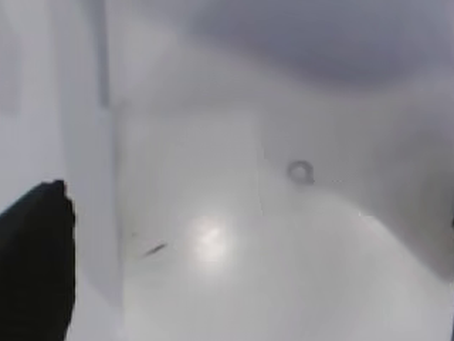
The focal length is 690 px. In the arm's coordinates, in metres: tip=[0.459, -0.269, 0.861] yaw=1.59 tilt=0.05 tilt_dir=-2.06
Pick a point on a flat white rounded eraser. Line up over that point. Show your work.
Flat white rounded eraser: pixel (298, 118)
Where the gripper would land: (265, 214)
Offset right in the picture ≈ 0.005 m
Offset up in the picture ≈ 0.018 m
Picture right, in the arm's axes = (cos(yaw), sin(yaw)) = (cos(1.59), sin(1.59)) = (-0.019, 1.000)
Picture up, in the arm's axes = (-sin(yaw), cos(yaw)) = (-1.000, -0.019)
Move = offset right * picture right + offset up * picture up = 0.005 * (-0.019, 1.000) + 0.018 * (-1.000, -0.019) = (-0.018, 0.005) m
New position = tip + move = (0.459, -0.269) + (-0.018, 0.005) = (0.441, -0.264) m
Distance to move = sqrt((-0.018)^2 + 0.005^2) = 0.019 m
Already lined up (within 0.02 m)? 0.019 < 0.02, so yes
